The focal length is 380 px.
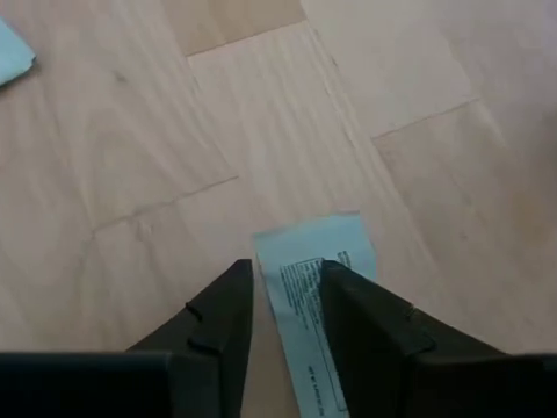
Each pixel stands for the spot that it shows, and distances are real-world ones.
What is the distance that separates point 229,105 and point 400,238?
0.07 m

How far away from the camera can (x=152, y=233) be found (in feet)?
0.33

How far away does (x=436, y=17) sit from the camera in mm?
138

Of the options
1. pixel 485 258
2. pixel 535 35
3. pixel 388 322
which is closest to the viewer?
pixel 388 322

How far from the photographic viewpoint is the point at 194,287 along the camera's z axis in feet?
0.33

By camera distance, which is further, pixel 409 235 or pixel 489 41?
pixel 489 41

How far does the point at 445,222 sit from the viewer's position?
0.12 meters

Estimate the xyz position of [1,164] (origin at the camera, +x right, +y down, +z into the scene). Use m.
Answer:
(-0.076, -0.012, 0.096)

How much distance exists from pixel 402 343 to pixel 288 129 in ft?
0.24

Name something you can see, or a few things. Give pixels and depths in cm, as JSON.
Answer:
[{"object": "sachet", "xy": [298, 279], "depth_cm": 10.8}]

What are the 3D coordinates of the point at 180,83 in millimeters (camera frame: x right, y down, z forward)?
(-30, -38, 112)

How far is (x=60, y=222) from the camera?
3.81 inches

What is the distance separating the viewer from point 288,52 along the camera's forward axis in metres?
0.12

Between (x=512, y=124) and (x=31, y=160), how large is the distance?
0.503ft

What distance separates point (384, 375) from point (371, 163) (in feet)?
0.23

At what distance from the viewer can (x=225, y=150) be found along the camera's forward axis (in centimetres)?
11.1

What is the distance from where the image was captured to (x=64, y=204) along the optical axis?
9.8cm

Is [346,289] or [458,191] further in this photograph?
[458,191]
